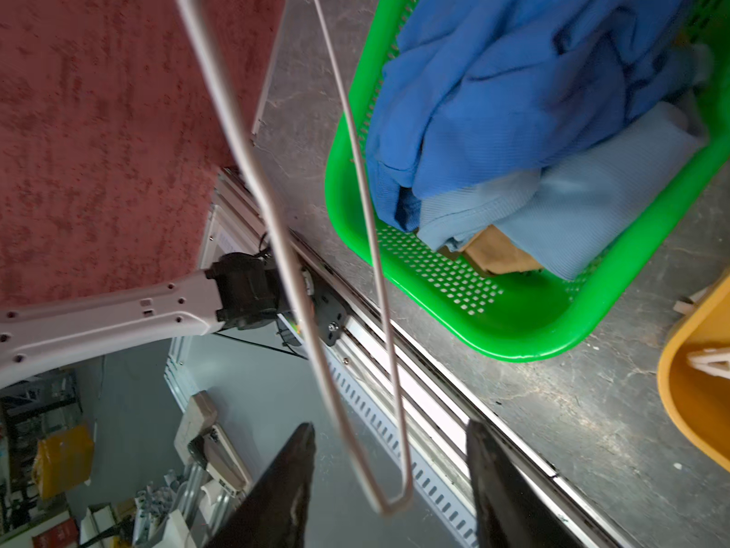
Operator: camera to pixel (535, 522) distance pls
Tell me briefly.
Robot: The picture puts pixel (535, 522) at a depth of 2.4 in.
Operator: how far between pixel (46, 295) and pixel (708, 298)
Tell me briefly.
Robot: Straight-line distance, pixel (46, 295) to pixel (708, 298): 33.6 in.
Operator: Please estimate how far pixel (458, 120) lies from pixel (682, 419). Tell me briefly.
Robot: The 3D distance between pixel (458, 120) and pixel (682, 419) comes to 9.1 in.
